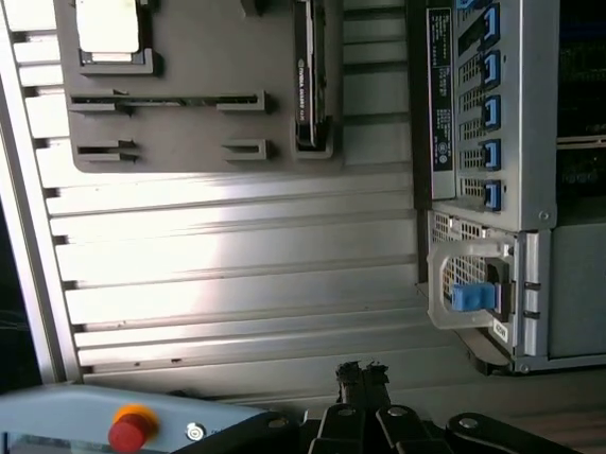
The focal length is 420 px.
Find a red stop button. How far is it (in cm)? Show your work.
Pixel: (131, 432)
Edge pixels: (117, 420), (142, 446)
Apparent size = sqrt((142 - 117)^2 + (446 - 420)^2) = 36 px
Real size ≈ 2.9 cm
Distance = focal length * real size / apparent size = 420 * 2.9 / 36 = 33.8 cm
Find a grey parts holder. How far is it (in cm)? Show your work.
Pixel: (215, 105)
Edge pixels: (65, 86), (341, 86)
Apparent size = 341 - 65 = 276 px
Real size ≈ 21.6 cm
Distance = focal length * real size / apparent size = 420 * 21.6 / 276 = 32.9 cm
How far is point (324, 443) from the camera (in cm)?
8.9
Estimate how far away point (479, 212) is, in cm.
23.7
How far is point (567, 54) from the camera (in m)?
0.316
